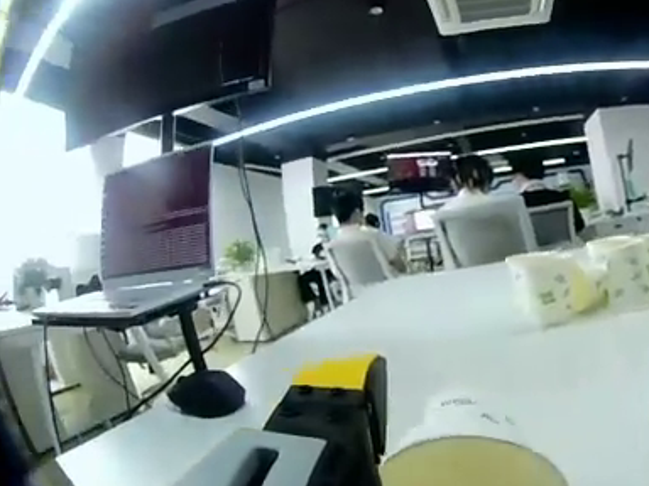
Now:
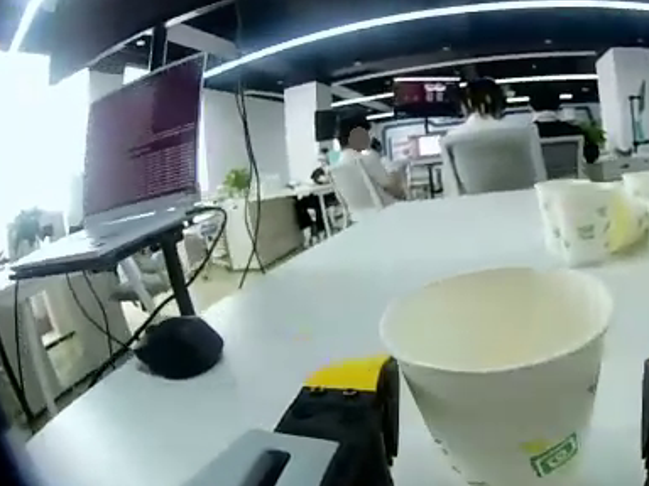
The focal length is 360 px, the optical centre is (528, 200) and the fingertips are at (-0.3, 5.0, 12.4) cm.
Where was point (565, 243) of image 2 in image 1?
[531, 308]
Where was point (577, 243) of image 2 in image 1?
[540, 308]
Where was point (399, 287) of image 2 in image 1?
[395, 352]
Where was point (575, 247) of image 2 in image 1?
[540, 311]
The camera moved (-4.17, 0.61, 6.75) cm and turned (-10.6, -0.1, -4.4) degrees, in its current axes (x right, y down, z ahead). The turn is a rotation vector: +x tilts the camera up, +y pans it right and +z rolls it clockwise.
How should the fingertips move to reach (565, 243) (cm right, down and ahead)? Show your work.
In image 1: (531, 308)
Lens distortion: small
Without the rotation = (531, 308) rotated by (10.6, 0.1, 4.4) degrees = (526, 238)
Parallax in x = 526 - 565 = -39 px
Pixels from centre = 526 - 528 = -2 px
Depth = (focal length · move right - pixels from centre · move ahead) / parallax = (360 · (-4.17) - (-2) · 6.75) / (-39) = (-1501.2 - (-13.5)) / (-39) = -1487.7 / (-39) = 38.1 cm
Right of the camera = (x - centre x) · depth / focal length = (565 - 528) · 38.1 / 360 = 3.9 cm
Down from the camera = (y - centre y) · depth / focal length = (243 - 200) · 38.1 / 360 = 4.6 cm
Offset = (right, down, depth) - fingertips = (3.9, 4.6, 38.1) - (-0.3, 5.0, 12.4) = (4.2, -0.4, 25.7) cm
Is that point where the fingertips would close? no
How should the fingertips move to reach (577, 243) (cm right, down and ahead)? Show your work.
In image 1: (540, 308)
Lens distortion: small
Without the rotation = (540, 308) rotated by (10.6, 0.1, 4.4) degrees = (535, 239)
Parallax in x = 535 - 577 = -42 px
Pixels from centre = 535 - 528 = 7 px
Depth = (focal length · move right - pixels from centre · move ahead) / parallax = (360 · (-4.17) - 7 · 6.75) / (-42) = (-1501.2 - 47.25) / (-42) = -1548.45 / (-42) = 36.9 cm
Right of the camera = (x - centre x) · depth / focal length = (577 - 528) · 36.9 / 360 = 5.0 cm
Down from the camera = (y - centre y) · depth / focal length = (243 - 200) · 36.9 / 360 = 4.4 cm
Offset = (right, down, depth) - fingertips = (5.0, 4.4, 36.9) - (-0.3, 5.0, 12.4) = (5.3, -0.6, 24.5) cm
Is that point where the fingertips would close? no
